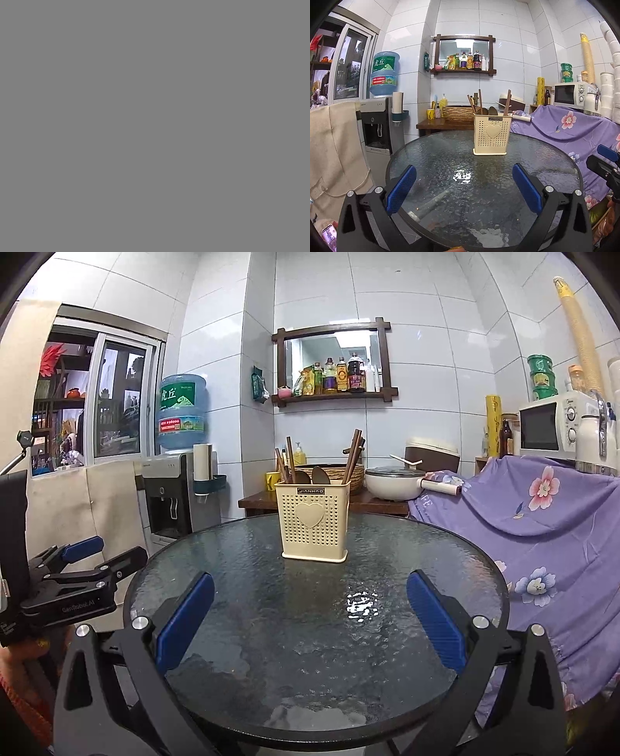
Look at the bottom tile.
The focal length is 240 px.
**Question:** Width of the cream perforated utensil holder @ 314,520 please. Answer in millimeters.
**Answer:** 136 mm

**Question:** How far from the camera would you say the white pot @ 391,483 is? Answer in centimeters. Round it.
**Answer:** 95 cm

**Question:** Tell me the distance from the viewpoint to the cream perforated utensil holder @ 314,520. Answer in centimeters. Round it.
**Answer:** 46 cm

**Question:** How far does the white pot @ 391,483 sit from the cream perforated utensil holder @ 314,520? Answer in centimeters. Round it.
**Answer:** 60 cm

